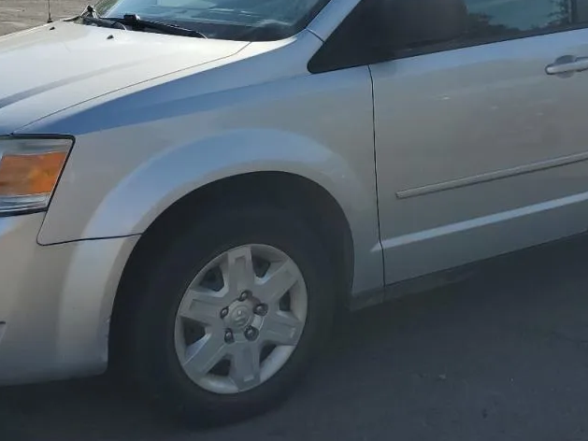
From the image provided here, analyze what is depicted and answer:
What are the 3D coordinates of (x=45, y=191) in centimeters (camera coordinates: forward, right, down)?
(294, -75, -9)

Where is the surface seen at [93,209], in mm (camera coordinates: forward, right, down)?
(2980, -611, -35)

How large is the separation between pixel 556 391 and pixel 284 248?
3.89 ft

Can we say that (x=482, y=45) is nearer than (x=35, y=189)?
No

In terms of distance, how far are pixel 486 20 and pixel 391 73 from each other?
22.6 inches

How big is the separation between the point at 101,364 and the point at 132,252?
1.24 ft

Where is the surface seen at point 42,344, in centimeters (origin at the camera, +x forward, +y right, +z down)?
(305, -77, 38)

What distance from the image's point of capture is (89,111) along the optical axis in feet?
9.83

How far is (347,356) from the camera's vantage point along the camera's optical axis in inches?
156

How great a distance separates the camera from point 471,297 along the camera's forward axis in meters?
4.58

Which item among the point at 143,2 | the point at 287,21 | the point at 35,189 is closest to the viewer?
the point at 35,189

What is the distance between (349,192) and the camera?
3.45 meters

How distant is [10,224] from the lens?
291cm

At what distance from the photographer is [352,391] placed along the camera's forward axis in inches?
144

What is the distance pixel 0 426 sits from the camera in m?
3.45

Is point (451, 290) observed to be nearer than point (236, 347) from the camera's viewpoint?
No

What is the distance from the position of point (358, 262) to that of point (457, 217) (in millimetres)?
483

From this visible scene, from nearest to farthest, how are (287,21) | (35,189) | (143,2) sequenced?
(35,189) < (287,21) < (143,2)

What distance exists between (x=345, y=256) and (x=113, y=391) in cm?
100

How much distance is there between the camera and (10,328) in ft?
9.84

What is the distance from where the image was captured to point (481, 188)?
381cm

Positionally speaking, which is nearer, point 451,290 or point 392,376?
point 392,376

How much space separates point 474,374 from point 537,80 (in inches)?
47.6
